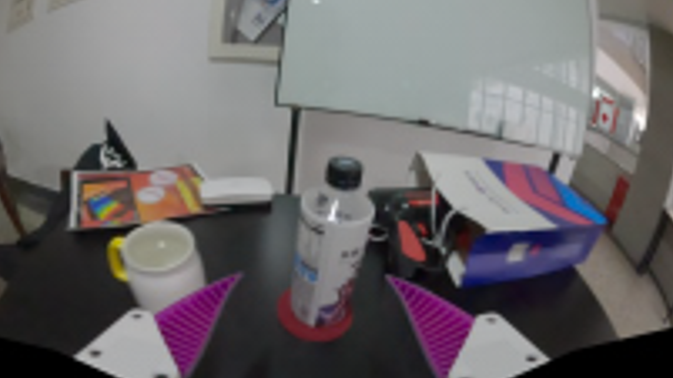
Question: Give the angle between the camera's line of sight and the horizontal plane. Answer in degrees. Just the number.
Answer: 26

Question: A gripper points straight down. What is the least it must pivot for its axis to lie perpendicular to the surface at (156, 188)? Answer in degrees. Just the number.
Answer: 2

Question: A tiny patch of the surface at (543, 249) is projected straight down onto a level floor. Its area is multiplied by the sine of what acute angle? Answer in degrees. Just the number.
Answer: 9

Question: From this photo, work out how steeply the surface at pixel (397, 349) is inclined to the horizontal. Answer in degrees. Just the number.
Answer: 0

